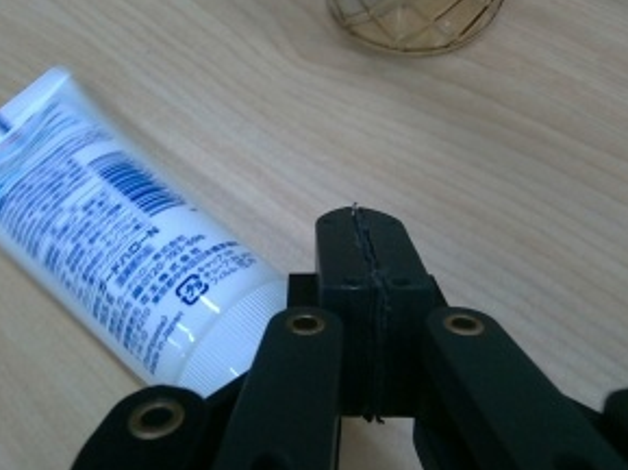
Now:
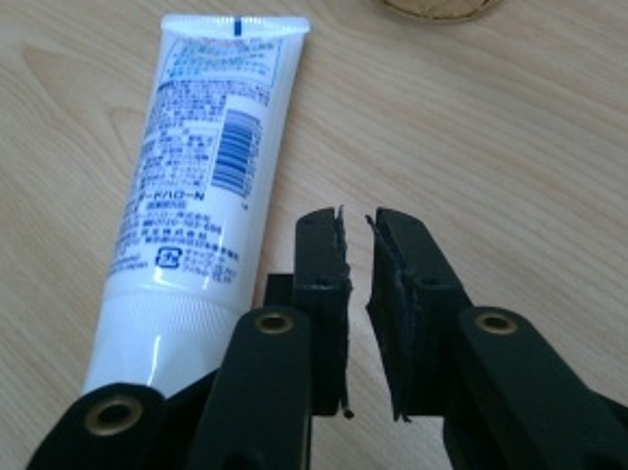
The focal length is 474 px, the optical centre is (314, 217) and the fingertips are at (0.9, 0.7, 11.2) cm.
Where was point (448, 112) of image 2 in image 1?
[418, 160]
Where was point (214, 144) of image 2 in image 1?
[111, 193]
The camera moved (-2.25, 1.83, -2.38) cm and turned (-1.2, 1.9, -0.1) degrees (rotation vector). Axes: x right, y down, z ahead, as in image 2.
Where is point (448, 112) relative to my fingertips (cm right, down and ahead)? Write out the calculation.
Match in image 1: (418, 160)
Lens distortion: small
Corrected for the turn = (418, 160) rotated by (1.2, -1.9, 0.1) degrees = (402, 150)
Disparity in x = 402 - 448 = -46 px
Pixels from centre = 402 - 314 = 88 px
Depth = (focal length × move right - pixels from centre × move ahead) / disparity = (474 × (-2.25) - 88 × (-2.38)) / (-46) = (-1066.5 - (-209.44)) / (-46) = -857.06 / (-46) = 18.6 cm
Right of the camera = (x - centre x) × depth / focal length = (448 - 314) × 18.6 / 474 = 5.3 cm
Down from the camera = (y - centre y) × depth / focal length = (112 - 217) × 18.6 / 474 = -4.1 cm
From the fingertips = (right, down, depth) - fingertips = (5.3, -4.1, 18.6) - (0.9, 0.7, 11.2) = (4.4, -4.8, 7.4) cm
Between the fingers? no
